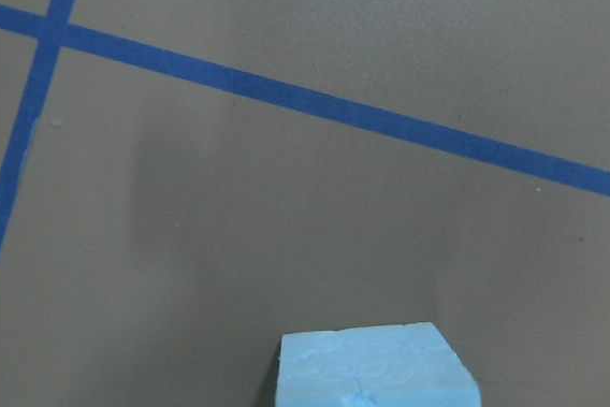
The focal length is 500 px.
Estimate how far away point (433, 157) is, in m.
0.20
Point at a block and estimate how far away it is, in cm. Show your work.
Pixel: (394, 364)
Endpoints: (280, 364), (462, 364)
Size in the image = 462 − 280 = 182 px
Physical size ≈ 6.2 cm
Depth = focal length × physical size ÷ size in the image = 500 × 6.2 ÷ 182 = 17.0 cm
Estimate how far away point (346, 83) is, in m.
0.21
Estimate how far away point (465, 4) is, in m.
0.21
